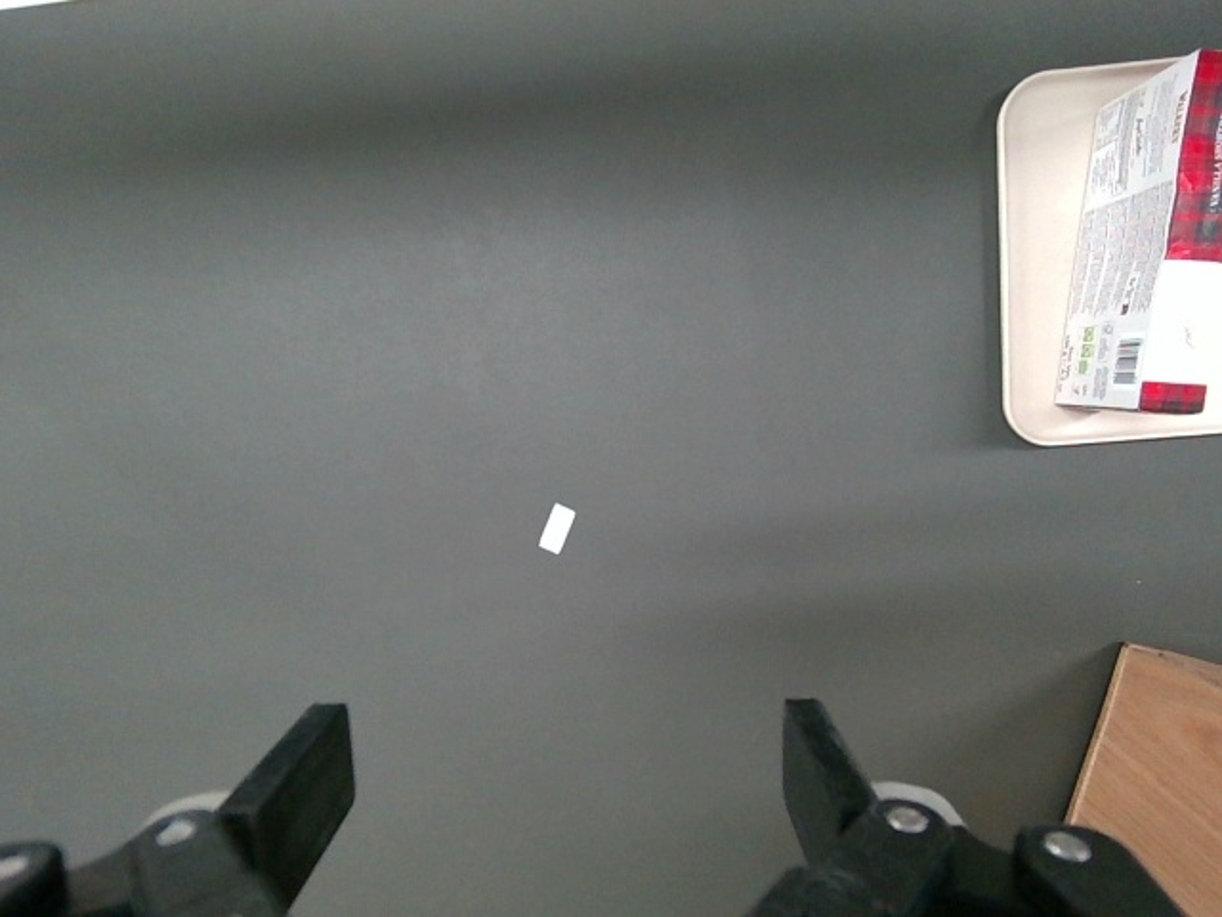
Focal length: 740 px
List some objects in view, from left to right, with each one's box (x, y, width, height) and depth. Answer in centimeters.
- small white paper piece: [538, 504, 37, 50], 57.6 cm
- white plastic tray: [997, 59, 225, 386], 52.1 cm
- red and white box: [1056, 50, 166, 365], 45.6 cm

